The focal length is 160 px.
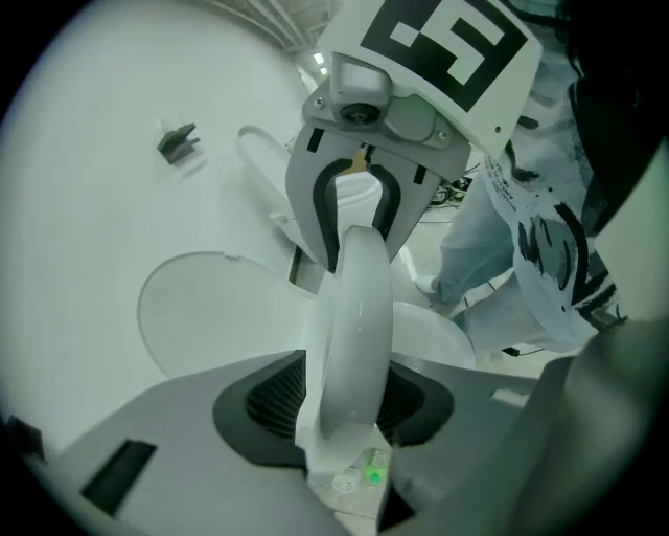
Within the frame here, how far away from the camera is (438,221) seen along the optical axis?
1.06 m

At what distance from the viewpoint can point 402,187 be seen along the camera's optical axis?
0.10 m

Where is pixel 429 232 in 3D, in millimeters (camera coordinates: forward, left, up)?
(1039, -693, 254)

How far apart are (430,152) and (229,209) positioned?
2.934 ft

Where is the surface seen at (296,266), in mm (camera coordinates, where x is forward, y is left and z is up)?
(1039, 253, 8)

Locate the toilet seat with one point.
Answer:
(351, 304)

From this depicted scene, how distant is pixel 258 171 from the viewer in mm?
637

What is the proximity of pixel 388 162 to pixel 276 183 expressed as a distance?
0.79 m

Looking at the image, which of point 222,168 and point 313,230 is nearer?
point 313,230

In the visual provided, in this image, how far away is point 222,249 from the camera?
0.64 meters

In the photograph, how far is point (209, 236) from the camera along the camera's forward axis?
1.929ft

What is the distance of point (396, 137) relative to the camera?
0.241 ft

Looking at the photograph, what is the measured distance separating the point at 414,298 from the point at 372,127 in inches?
36.25

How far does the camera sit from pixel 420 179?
0.299 feet

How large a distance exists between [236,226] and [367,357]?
0.89 m

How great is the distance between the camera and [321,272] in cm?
98.3

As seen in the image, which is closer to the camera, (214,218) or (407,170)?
(407,170)

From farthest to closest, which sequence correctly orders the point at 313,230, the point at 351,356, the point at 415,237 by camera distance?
the point at 415,237 > the point at 313,230 > the point at 351,356
